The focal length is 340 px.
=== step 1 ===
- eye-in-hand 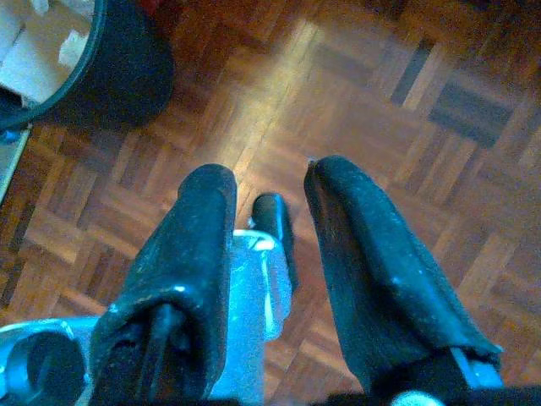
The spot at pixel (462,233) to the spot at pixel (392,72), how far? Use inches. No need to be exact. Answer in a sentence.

That's roughly 13 inches.

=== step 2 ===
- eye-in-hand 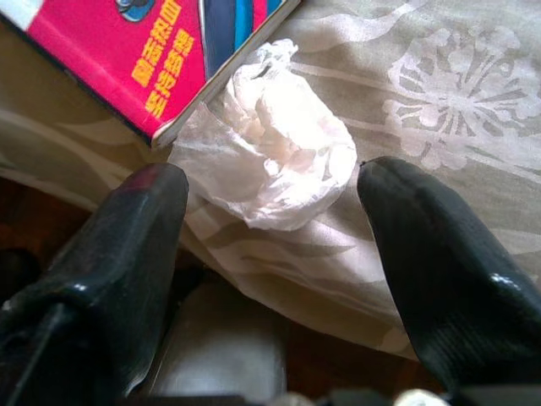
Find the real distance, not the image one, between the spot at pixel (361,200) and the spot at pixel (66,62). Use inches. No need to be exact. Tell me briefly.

4 inches

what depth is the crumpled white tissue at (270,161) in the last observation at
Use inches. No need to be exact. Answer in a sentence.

The crumpled white tissue at (270,161) in the last observation sits about 4 inches away.

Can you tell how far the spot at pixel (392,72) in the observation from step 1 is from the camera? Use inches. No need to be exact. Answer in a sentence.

It's 25 inches away.

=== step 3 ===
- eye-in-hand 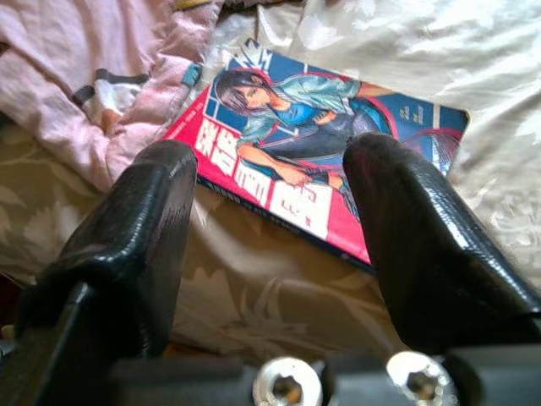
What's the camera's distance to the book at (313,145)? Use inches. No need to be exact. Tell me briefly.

Approximately 10 inches.

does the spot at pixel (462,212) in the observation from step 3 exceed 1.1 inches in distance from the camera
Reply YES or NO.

YES

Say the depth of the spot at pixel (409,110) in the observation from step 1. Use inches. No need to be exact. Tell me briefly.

Depth: 25 inches.

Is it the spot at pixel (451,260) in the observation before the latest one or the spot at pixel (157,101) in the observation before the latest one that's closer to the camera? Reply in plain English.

Going with the spot at pixel (451,260) in the observation before the latest one.

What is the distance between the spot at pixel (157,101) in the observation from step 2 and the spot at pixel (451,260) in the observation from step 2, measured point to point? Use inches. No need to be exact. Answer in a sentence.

They're about 4 inches apart.

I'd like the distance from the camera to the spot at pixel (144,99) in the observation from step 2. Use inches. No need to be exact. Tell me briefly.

Roughly 4 inches from the viewpoint.

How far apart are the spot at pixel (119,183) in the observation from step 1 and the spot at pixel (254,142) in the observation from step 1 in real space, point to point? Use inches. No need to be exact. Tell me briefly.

Just about 11 inches.

